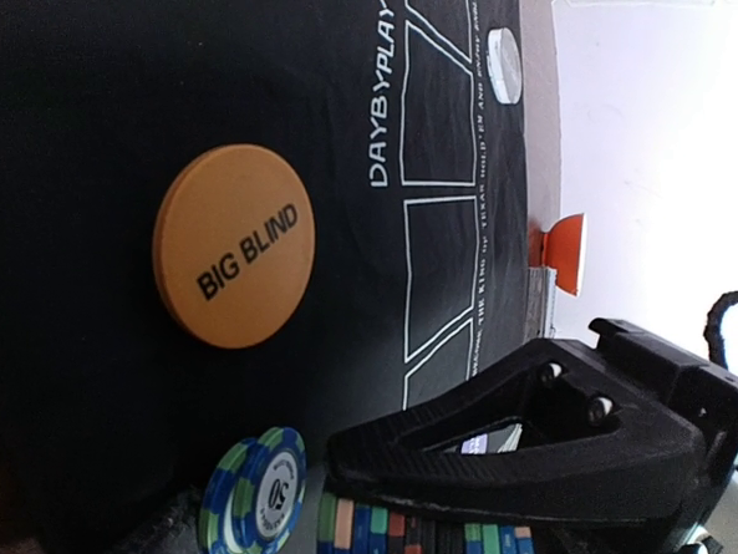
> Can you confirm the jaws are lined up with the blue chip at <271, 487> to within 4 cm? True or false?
true
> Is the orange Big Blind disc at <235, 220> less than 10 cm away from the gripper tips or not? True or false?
true
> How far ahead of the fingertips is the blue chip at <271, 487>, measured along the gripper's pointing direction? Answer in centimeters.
0.8
